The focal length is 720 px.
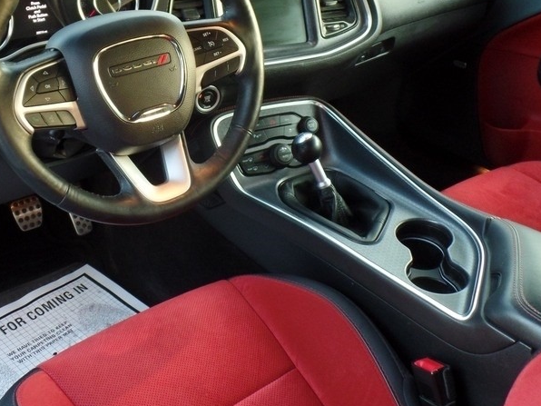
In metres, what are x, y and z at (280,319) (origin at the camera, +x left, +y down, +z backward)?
(-0.02, 0.19, -1.19)

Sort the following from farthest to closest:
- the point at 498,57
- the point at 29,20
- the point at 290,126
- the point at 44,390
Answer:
1. the point at 498,57
2. the point at 290,126
3. the point at 29,20
4. the point at 44,390

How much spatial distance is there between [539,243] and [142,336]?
68cm

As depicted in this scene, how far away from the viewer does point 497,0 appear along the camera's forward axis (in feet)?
7.08

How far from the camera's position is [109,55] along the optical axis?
1.01 metres

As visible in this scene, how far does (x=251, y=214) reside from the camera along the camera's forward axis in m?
1.47

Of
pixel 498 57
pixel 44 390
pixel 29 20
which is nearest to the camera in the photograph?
pixel 44 390

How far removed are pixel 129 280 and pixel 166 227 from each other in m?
0.17

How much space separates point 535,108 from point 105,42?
149 cm

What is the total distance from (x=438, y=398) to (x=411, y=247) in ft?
1.22

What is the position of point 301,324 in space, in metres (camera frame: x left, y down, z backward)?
(-0.05, 0.20, -1.18)

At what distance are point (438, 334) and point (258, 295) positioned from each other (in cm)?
30

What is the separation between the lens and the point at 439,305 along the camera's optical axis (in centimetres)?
119

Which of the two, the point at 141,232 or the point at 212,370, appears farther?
the point at 141,232

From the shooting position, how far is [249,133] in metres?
1.19

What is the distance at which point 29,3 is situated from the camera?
1220 millimetres

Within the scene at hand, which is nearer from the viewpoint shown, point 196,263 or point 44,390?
point 44,390

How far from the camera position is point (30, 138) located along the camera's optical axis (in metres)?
0.97

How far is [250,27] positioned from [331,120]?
0.49 metres

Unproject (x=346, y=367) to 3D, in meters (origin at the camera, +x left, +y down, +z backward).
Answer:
(-0.11, 0.25, -1.12)

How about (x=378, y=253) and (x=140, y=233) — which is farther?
(x=140, y=233)

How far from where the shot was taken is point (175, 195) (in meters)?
1.10

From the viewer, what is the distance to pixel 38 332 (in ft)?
5.34
